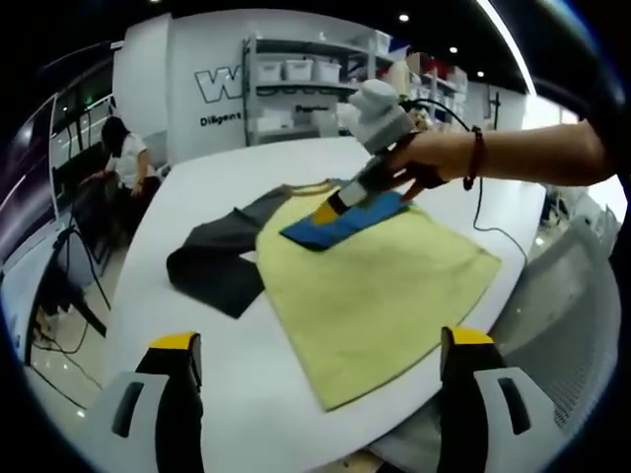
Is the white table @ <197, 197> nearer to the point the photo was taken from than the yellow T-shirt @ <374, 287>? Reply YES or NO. NO
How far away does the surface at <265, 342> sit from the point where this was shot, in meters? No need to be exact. About 0.19 meters from the camera.
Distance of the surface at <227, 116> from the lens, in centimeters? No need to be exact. I'd say 212 centimeters.
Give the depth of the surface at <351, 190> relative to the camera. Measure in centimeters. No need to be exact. Around 24 centimeters.
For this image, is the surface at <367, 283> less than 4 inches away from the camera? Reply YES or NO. NO
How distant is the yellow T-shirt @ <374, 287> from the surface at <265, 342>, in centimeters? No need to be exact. Around 14 centimeters, point to point.
